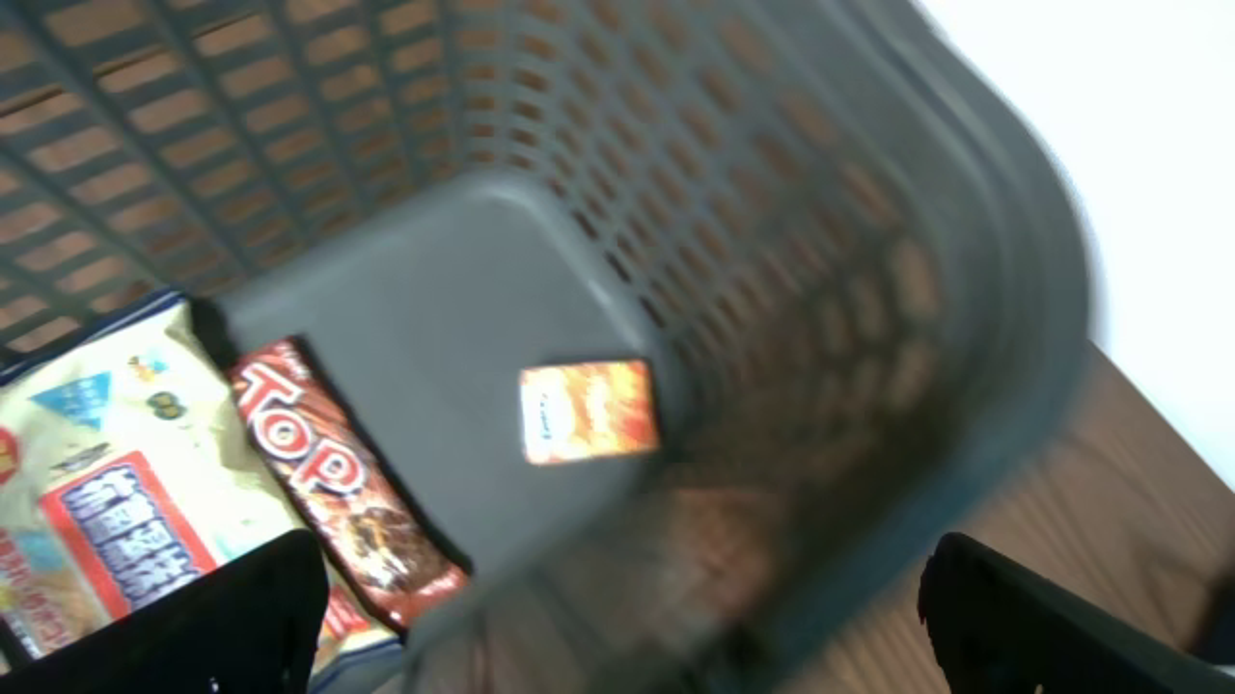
Input: What distance separates the red candy bar at pixel (x=400, y=571) from the packet at pixel (x=139, y=488)?
Options: 12.9 cm | 2.0 cm | 3.7 cm | 6.9 cm
Output: 12.9 cm
